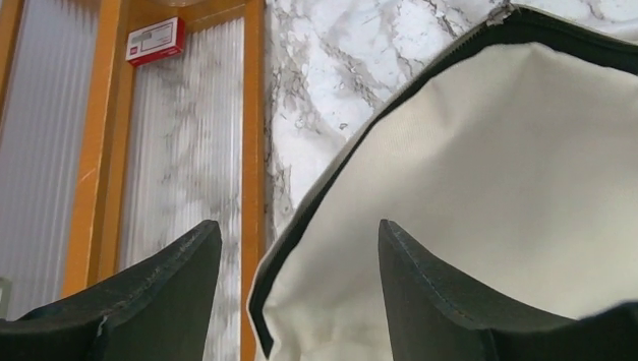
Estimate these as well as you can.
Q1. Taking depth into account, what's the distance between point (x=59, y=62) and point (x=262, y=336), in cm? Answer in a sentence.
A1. The 3D distance between point (x=59, y=62) and point (x=262, y=336) comes to 27.9 cm.

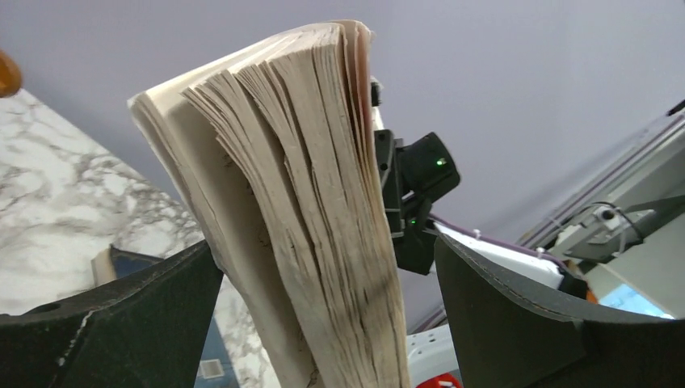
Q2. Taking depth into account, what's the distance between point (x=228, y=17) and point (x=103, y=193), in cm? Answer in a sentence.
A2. The 3D distance between point (x=228, y=17) and point (x=103, y=193) comes to 35.5 cm.

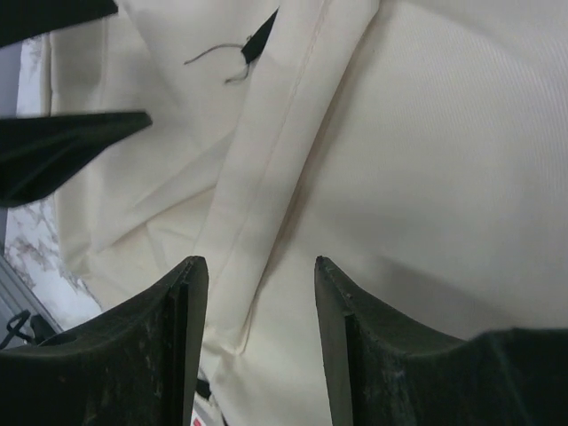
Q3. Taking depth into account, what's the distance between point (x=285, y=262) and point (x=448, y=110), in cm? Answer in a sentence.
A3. The 3D distance between point (x=285, y=262) and point (x=448, y=110) comes to 10.9 cm.

